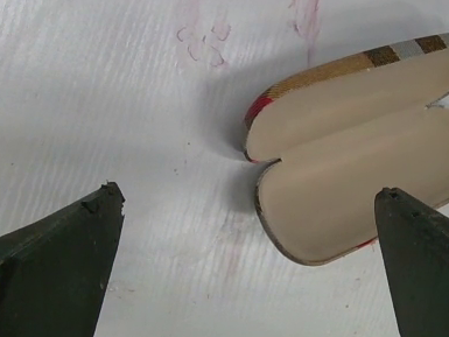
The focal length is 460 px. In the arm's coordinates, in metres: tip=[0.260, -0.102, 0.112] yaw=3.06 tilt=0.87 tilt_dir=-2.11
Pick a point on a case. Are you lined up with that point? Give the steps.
Case: at (351, 128)
Going straight down, the gripper lands at: (170, 157)
Offset right in the picture: about 0.112 m
Offset up in the picture: about 0.009 m
Picture right, in the arm's axes = (cos(yaw), sin(yaw)) = (cos(3.06), sin(3.06)) = (-0.997, 0.082)
Picture up, in the arm's axes = (-sin(yaw), cos(yaw)) = (-0.082, -0.997)
Move = offset right * picture right + offset up * picture up = 0.112 * (-0.997, 0.082) + 0.009 * (-0.082, -0.997) = (-0.112, 0.000) m
Target = tip + move = (0.260, -0.102) + (-0.112, 0.000) = (0.148, -0.102) m
Length of the move = sqrt((-0.112)^2 + 0.000^2) = 0.112 m
Lined up (within 0.02 m)? 0.112 >= 0.02, so no
